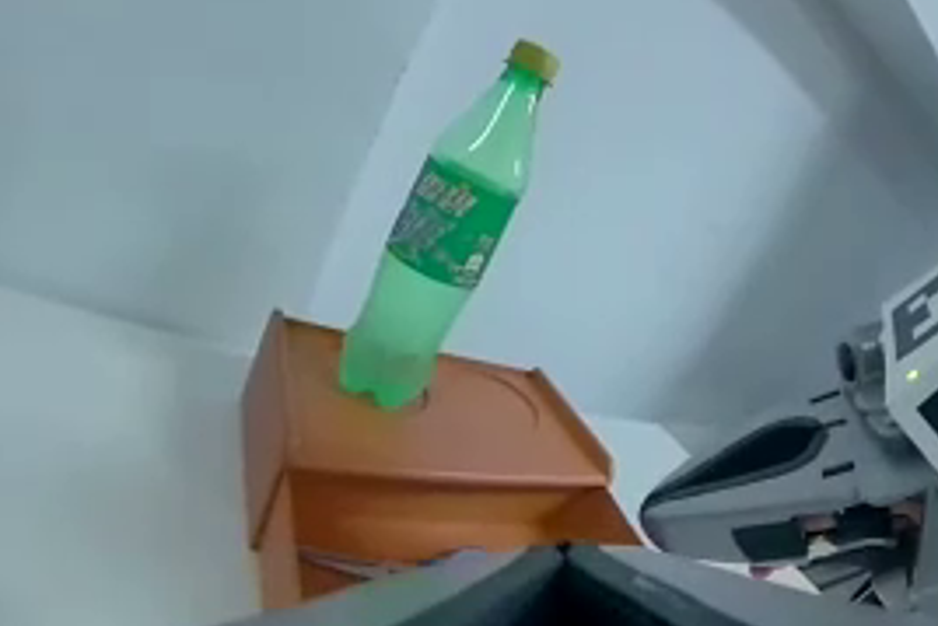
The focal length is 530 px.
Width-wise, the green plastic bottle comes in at 5.6cm.
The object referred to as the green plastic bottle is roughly 23.3cm long.
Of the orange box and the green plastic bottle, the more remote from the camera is the orange box.
